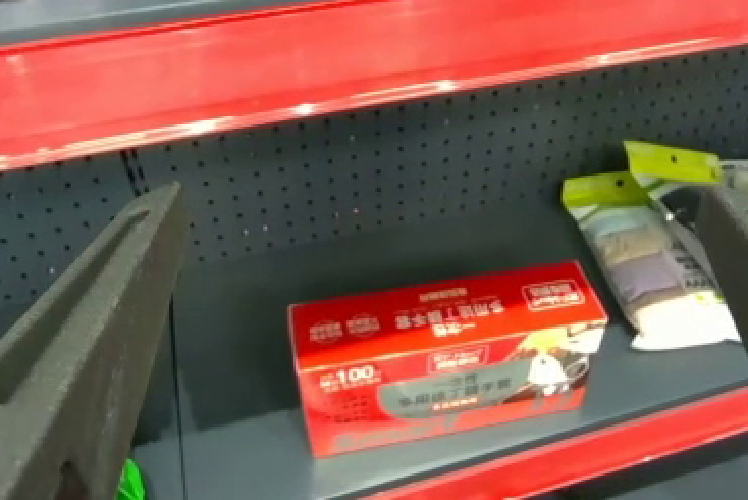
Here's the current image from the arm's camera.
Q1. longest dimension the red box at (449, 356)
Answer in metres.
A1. Roughly 0.233 m

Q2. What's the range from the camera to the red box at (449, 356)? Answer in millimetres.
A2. Roughly 493 mm

